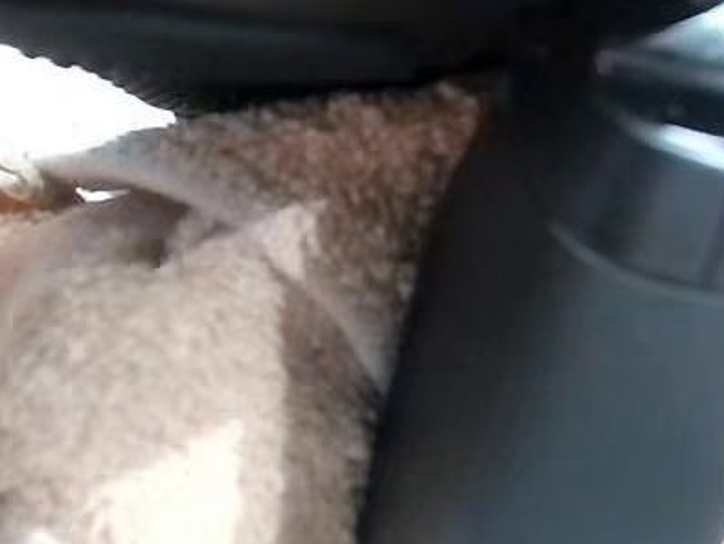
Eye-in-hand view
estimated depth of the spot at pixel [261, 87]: 6.7 centimeters
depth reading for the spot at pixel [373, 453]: 7.0 centimeters
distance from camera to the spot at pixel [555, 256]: 5.4 centimeters
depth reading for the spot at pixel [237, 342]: 6.4 centimeters
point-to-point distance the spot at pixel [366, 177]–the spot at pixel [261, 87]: 1.7 centimeters
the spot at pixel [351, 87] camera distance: 6.5 centimeters
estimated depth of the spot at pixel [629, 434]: 5.6 centimeters
